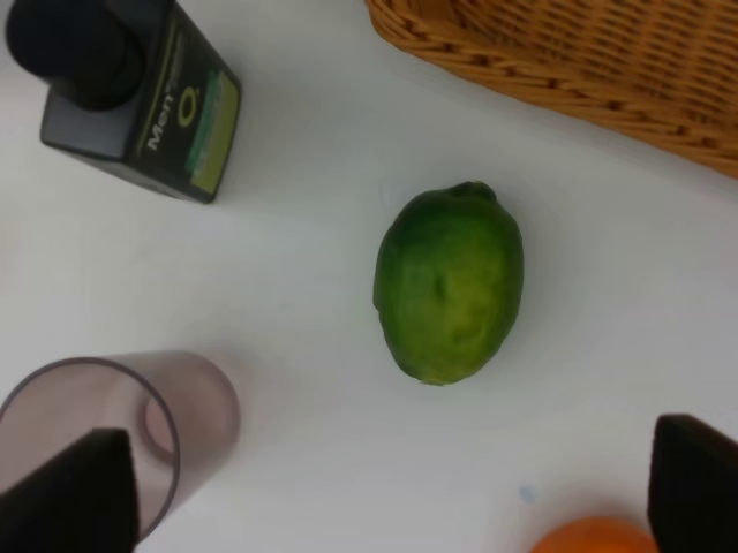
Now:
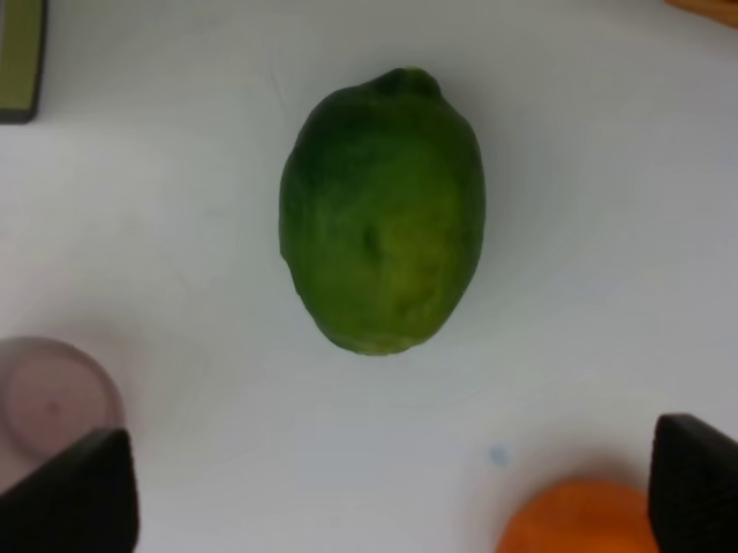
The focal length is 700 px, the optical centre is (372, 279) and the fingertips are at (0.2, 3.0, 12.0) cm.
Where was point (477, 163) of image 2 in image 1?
[519, 246]
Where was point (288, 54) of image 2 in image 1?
[391, 169]
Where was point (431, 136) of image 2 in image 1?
[487, 220]
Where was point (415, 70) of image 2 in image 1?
[479, 183]
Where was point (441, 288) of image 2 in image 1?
[486, 327]
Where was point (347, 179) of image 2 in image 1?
[427, 243]
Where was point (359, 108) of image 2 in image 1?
[439, 201]
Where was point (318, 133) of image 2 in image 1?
[410, 214]
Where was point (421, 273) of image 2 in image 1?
[473, 313]
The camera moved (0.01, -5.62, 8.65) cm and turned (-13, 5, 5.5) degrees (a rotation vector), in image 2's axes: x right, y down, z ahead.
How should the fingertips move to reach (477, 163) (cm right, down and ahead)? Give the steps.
Same point in image 1: (519, 246)
Lens distortion: small
Corrected for the turn = (519, 246) rotated by (13, -5, -5.5) degrees = (449, 72)
Disparity in y = 72 - 163 = -91 px
Pixels from centre = 72 - 279 = -207 px
Depth = (focal length * move down - pixels from centre * move ahead) / disparity = (700 * (-5.62) - (-207) * 8.65) / (-91) = (-3934 - (-1790.55)) / (-91) = -2143.45 / (-91) = 23.6 cm
Right of the camera = (x - centre x) * depth / focal length = (477 - 372) * 23.6 / 700 = 3.5 cm
Down from the camera = (y - centre y) * depth / focal length = (163 - 279) * 23.6 / 700 = -3.9 cm
Offset = (right, down, depth) - fingertips = (3.5, -3.9, 23.6) - (0.2, 3.0, 12.0) = (3.3, -6.9, 11.6) cm
Between the fingers? no
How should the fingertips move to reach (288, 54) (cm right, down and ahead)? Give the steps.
Same point in image 1: (391, 169)
Lens distortion: small
Corrected for the turn = (391, 169) rotated by (13, -5, -5.5) degrees = (310, -2)
Disparity in y = -2 - 54 = -56 px
Pixels from centre = -2 - 279 = -281 px
Depth = (focal length * move down - pixels from centre * move ahead) / disparity = (700 * (-5.62) - (-281) * 8.65) / (-56) = (-3934 - (-2430.65)) / (-56) = -1503.35 / (-56) = 26.8 cm
Right of the camera = (x - centre x) * depth / focal length = (288 - 372) * 26.8 / 700 = -3.2 cm
Down from the camera = (y - centre y) * depth / focal length = (54 - 279) * 26.8 / 700 = -8.6 cm
Offset = (right, down, depth) - fingertips = (-3.2, -8.6, 26.8) - (0.2, 3.0, 12.0) = (-3.4, -11.6, 14.8) cm
Between the fingers? no
